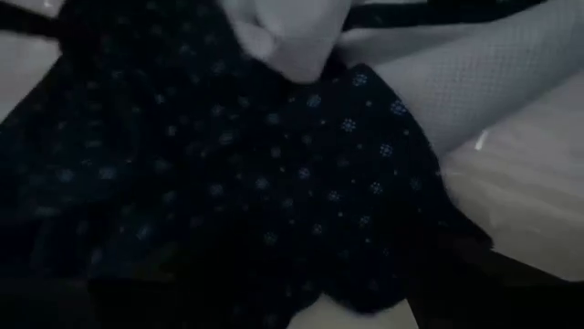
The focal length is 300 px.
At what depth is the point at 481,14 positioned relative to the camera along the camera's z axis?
0.125 meters

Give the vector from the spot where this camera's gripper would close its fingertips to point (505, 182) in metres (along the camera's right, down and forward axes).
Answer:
(0.070, -0.013, 0.002)

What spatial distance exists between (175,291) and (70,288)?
0.075 feet

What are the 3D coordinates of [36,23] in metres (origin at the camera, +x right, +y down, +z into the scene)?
(-0.119, -0.066, 0.135)

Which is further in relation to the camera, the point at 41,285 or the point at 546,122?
the point at 546,122

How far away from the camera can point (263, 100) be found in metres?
0.138

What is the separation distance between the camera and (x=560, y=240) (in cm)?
10.2

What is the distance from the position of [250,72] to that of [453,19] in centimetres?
9.3

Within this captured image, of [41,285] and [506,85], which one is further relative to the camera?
[506,85]

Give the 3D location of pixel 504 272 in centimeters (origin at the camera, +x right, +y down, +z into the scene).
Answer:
(4.3, 2.2, 6.0)

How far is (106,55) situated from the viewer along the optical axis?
14.6cm

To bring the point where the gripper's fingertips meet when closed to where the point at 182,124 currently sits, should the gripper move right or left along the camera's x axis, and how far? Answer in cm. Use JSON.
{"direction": "left", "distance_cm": 6.5}

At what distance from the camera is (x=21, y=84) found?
292 millimetres

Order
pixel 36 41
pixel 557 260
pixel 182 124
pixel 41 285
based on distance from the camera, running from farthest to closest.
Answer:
pixel 36 41 > pixel 182 124 > pixel 557 260 > pixel 41 285

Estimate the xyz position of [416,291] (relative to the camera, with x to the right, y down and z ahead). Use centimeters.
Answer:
(3.6, 3.7, 8.7)

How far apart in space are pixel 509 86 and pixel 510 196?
43mm

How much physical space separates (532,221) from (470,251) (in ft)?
0.190

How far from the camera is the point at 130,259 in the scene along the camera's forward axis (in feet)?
0.454

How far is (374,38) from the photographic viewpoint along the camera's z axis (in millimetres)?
140

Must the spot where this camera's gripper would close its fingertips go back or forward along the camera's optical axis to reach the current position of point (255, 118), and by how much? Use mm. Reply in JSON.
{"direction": "forward", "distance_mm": 28}

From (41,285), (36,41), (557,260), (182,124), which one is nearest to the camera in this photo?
(41,285)

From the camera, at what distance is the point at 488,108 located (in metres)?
0.117

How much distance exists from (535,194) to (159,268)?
12.6 cm

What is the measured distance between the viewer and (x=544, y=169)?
107 millimetres

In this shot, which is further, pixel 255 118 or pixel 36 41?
pixel 36 41

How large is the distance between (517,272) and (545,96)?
3.55 inches

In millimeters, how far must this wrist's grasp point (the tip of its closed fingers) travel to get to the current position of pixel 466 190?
62
